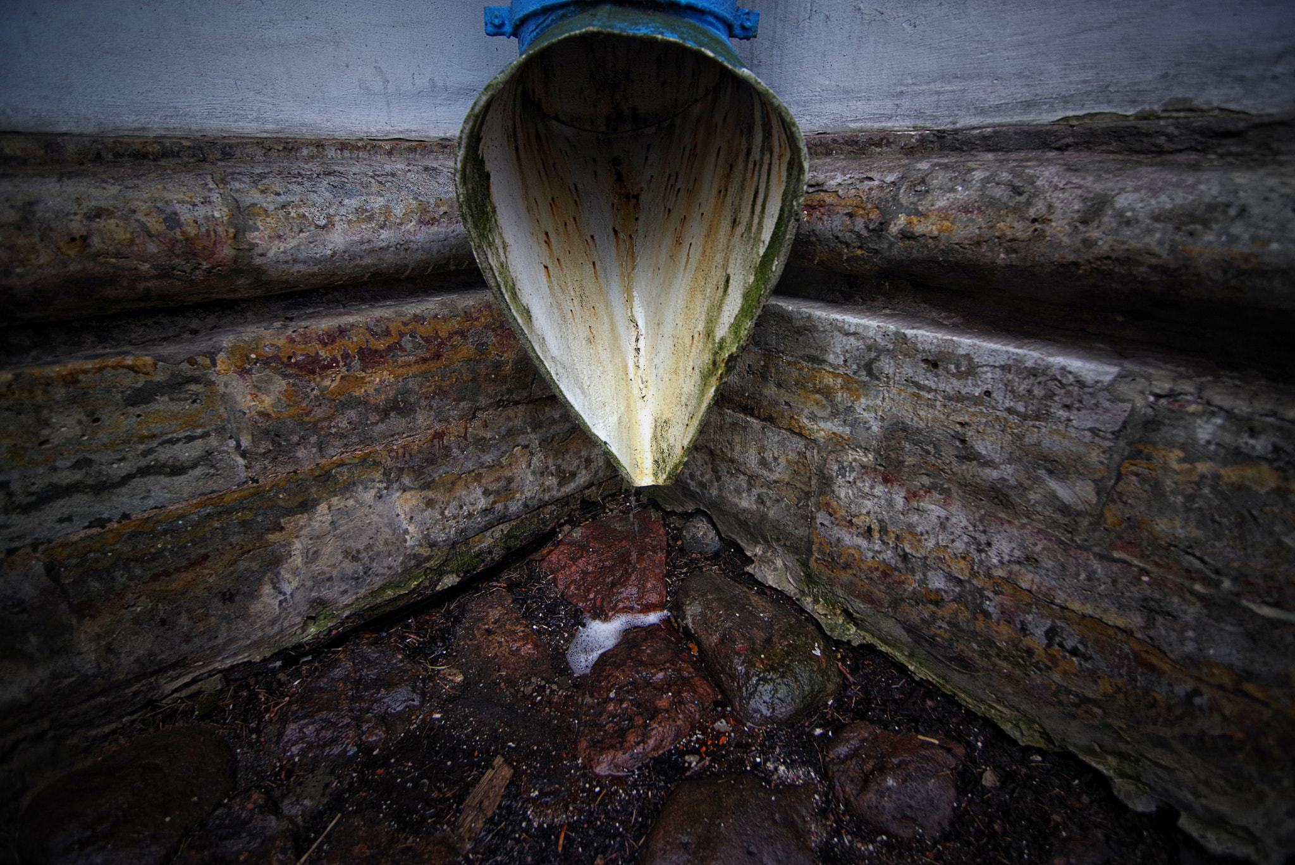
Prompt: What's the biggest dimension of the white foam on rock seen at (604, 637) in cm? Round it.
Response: It measures roughly 8 centimetres.

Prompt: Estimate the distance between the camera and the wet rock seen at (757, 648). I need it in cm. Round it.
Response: Somewhere near 47 centimetres.

